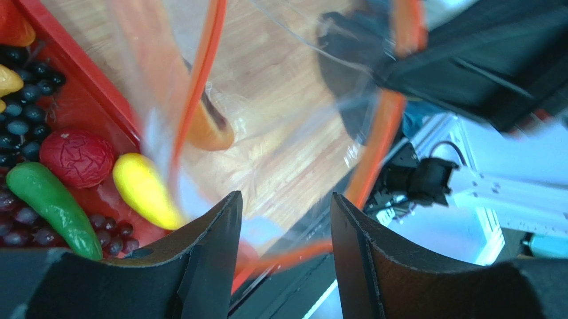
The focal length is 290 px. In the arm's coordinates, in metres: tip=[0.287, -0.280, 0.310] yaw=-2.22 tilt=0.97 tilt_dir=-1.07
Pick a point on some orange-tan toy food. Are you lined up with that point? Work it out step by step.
Orange-tan toy food: pixel (14, 84)
Going straight down, the gripper lands at: (180, 170)
Error right in the image ~ -0.155 m
Error up in the image ~ 0.083 m
Image right, in the arm's axes = (cos(yaw), sin(yaw)) = (cos(-2.22), sin(-2.22)) = (-0.605, -0.797)
Image up, in the arm's axes = (-sin(yaw), cos(yaw)) = (0.797, -0.605)
Move = error right * image right + error up * image up = -0.155 * (-0.605, -0.797) + 0.083 * (0.797, -0.605) = (0.160, 0.073) m
New position = tip + move = (0.287, -0.280) + (0.160, 0.073) = (0.447, -0.207) m
Distance to move = sqrt(0.160**2 + 0.073**2) = 0.176 m
Lined up (within 0.02 m)? 0.176 >= 0.02, so no
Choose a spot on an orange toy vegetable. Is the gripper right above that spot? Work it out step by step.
Orange toy vegetable: pixel (16, 30)
Going straight down, the gripper lands at: (180, 170)
Error right in the image ~ -0.157 m
Error up in the image ~ 0.137 m
Image right, in the arm's axes = (cos(yaw), sin(yaw)) = (cos(-2.22), sin(-2.22)) = (-0.605, -0.797)
Image up, in the arm's axes = (-sin(yaw), cos(yaw)) = (0.797, -0.605)
Move = error right * image right + error up * image up = -0.157 * (-0.605, -0.797) + 0.137 * (0.797, -0.605) = (0.204, 0.042) m
New position = tip + move = (0.287, -0.280) + (0.204, 0.042) = (0.491, -0.238) m
Distance to move = sqrt(0.204**2 + 0.042**2) = 0.208 m
Lined up (within 0.02 m)? 0.208 >= 0.02, so no
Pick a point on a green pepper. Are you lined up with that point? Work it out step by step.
Green pepper: pixel (32, 182)
Going straight down, the gripper lands at: (180, 170)
Error right in the image ~ -0.145 m
Error up in the image ~ -0.004 m
Image right, in the arm's axes = (cos(yaw), sin(yaw)) = (cos(-2.22), sin(-2.22)) = (-0.605, -0.797)
Image up, in the arm's axes = (-sin(yaw), cos(yaw)) = (0.797, -0.605)
Move = error right * image right + error up * image up = -0.145 * (-0.605, -0.797) + (-0.004) * (0.797, -0.605) = (0.085, 0.118) m
New position = tip + move = (0.287, -0.280) + (0.085, 0.118) = (0.372, -0.162) m
Distance to move = sqrt(0.085**2 + 0.118**2) = 0.145 m
Lined up (within 0.02 m)? 0.145 >= 0.02, so no
